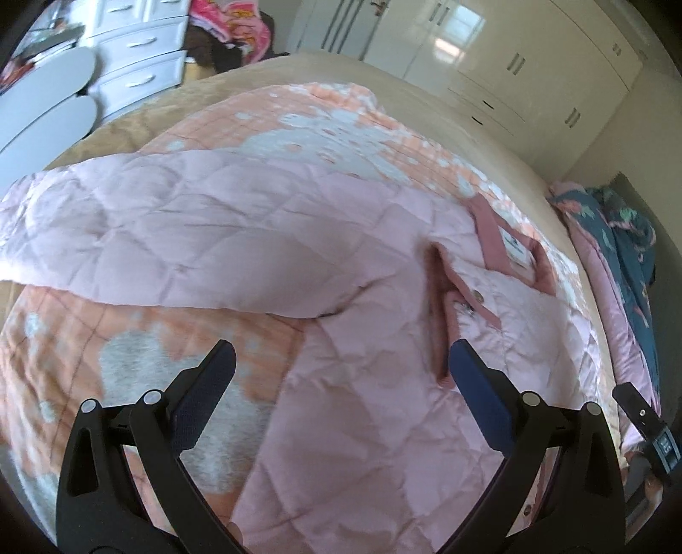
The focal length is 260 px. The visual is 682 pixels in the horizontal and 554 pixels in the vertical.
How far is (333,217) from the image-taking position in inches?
9.32

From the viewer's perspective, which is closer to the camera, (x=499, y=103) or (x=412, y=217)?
(x=412, y=217)

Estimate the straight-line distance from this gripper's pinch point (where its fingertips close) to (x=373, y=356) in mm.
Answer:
65

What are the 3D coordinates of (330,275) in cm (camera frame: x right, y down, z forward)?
(-0.7, 0.3, 19.3)

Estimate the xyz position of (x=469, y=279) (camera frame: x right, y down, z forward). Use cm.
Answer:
(12.6, 0.8, 23.7)

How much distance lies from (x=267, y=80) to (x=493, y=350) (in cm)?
66.3

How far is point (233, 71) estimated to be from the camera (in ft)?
1.551

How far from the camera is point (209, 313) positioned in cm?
18.0

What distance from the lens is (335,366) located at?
171 mm

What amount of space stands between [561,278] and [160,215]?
76.8 centimetres

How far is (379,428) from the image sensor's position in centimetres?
15.4

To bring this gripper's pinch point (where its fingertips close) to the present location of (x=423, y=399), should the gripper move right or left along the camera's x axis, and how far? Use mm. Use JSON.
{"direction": "right", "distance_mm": 64}

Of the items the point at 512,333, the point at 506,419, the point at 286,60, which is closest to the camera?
the point at 506,419

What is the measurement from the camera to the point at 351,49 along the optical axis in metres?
2.089

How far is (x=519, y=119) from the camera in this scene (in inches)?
69.04

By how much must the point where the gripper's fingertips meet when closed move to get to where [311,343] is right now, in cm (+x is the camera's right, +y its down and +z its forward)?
(-2.1, 1.8, 5.6)

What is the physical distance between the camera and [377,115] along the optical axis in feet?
1.616

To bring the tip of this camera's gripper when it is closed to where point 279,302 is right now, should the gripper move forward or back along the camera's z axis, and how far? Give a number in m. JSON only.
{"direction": "forward", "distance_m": 0.045}

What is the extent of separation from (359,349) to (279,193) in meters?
0.151

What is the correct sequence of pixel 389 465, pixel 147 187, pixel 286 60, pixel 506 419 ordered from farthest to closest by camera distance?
pixel 286 60 > pixel 147 187 > pixel 389 465 > pixel 506 419

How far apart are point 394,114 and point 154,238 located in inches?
27.41

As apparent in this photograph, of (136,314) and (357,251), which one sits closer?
(136,314)

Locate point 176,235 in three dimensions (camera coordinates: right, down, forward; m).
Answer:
(-0.118, -0.026, 0.162)

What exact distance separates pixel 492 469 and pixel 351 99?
646 mm

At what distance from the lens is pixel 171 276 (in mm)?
147

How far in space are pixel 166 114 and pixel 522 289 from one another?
0.585m

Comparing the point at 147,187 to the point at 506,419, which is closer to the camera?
the point at 506,419
